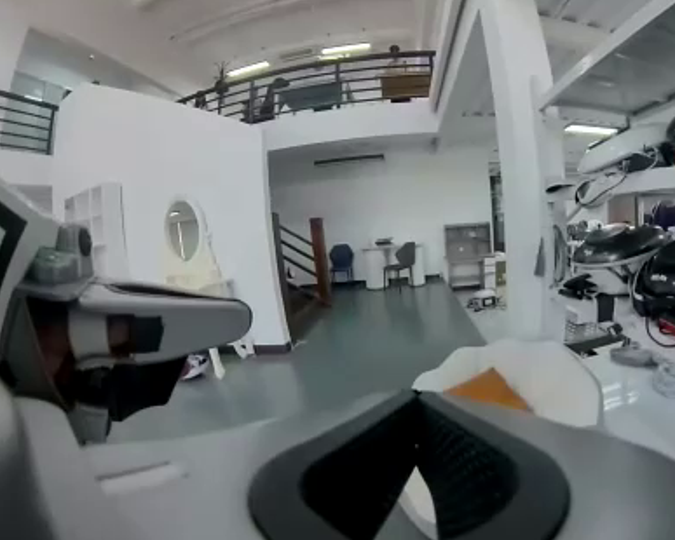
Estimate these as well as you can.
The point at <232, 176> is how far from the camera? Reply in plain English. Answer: About 2.33 meters.
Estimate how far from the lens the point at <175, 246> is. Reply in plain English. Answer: Estimated at 2.62 meters.
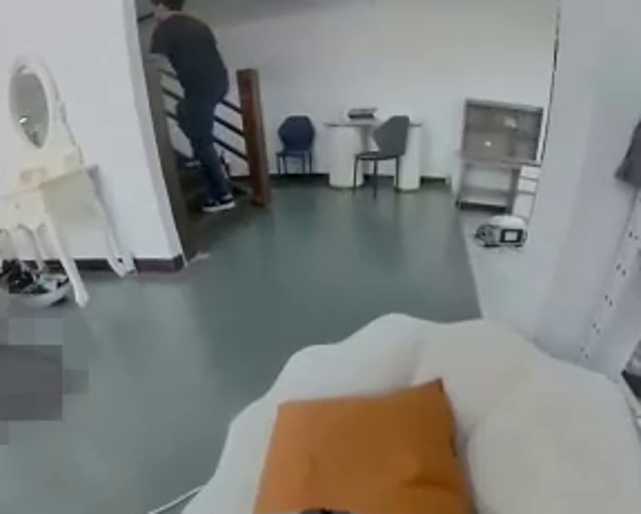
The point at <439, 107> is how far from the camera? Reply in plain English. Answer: About 3.57 meters.
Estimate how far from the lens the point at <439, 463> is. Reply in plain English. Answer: Estimated at 0.44 meters.
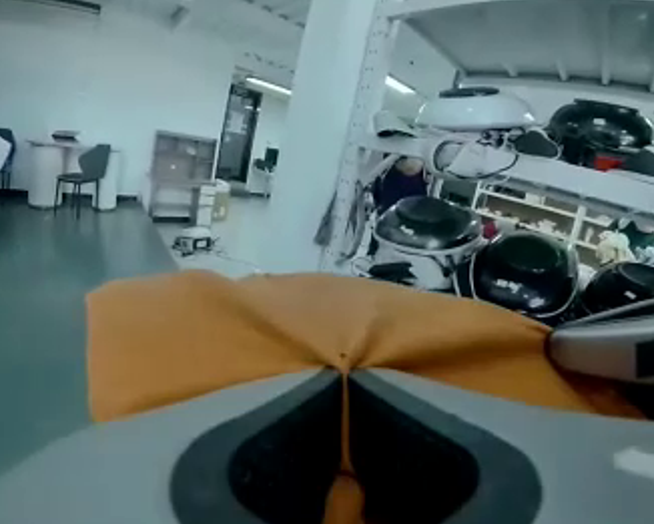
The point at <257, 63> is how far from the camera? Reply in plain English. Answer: About 4.16 meters.
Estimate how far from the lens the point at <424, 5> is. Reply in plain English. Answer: Estimated at 0.63 meters.
